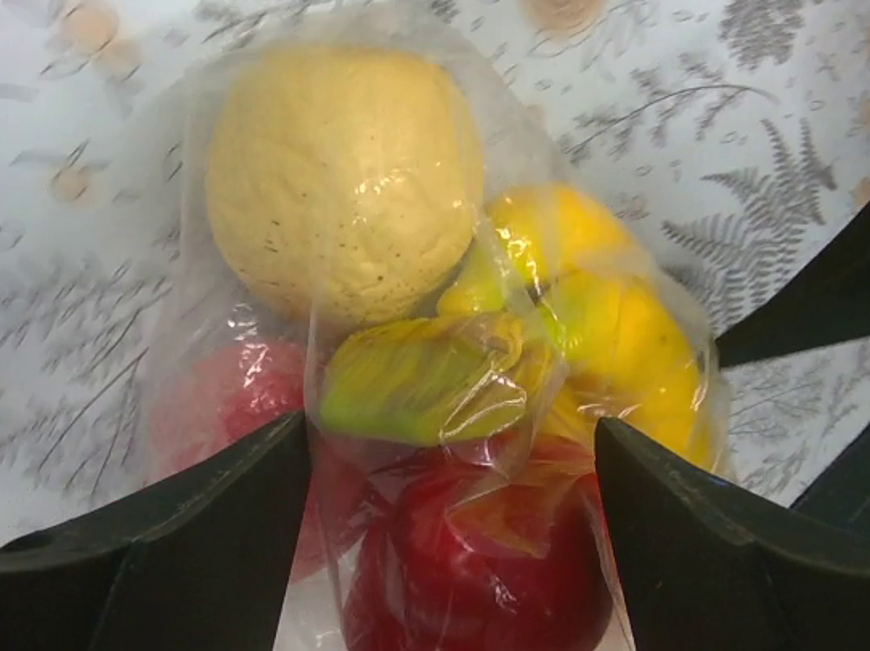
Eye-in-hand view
The gap between the jaw tips and the red pepper at pixel <472, 627> is about five centimetres.
The remaining forward travel before the fingers are even with the bag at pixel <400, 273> is three centimetres.
To reach the pale yellow round fruit, the hand has to go left.
In the photo, the bag is found to the left of the gripper.
Only counting the approach direction, the pale yellow round fruit is forward of the fingertip plane by four centimetres.
